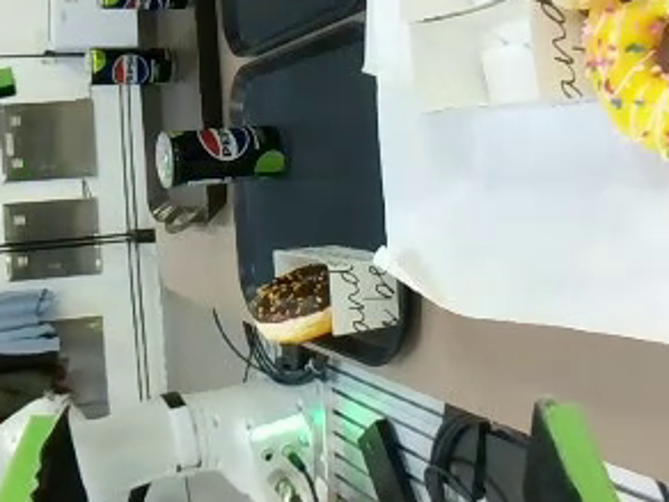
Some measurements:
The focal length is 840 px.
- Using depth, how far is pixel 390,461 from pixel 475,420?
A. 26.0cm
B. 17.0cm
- B.
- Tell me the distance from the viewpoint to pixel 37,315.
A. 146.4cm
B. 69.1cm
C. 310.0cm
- C.
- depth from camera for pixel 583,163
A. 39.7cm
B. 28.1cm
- A.
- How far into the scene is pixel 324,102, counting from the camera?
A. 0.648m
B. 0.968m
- A.
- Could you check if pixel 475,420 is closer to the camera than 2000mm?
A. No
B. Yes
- B.
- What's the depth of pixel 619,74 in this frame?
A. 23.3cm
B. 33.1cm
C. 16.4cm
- B.
